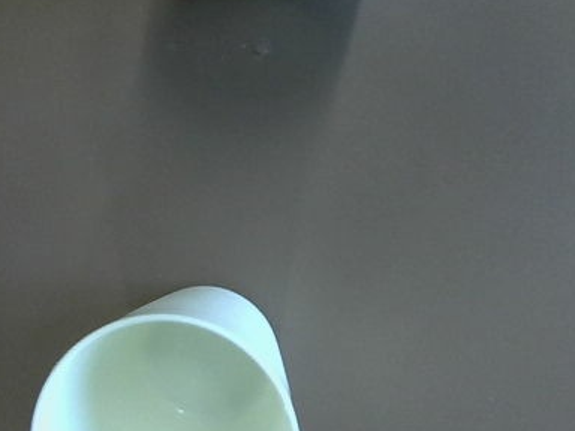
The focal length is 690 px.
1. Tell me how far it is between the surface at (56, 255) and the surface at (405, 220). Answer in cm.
14.0
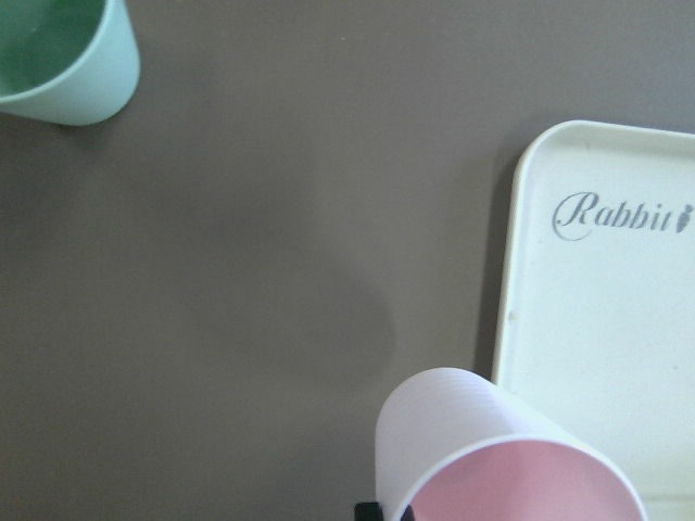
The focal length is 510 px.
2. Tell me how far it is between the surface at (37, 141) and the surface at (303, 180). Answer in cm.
12.7
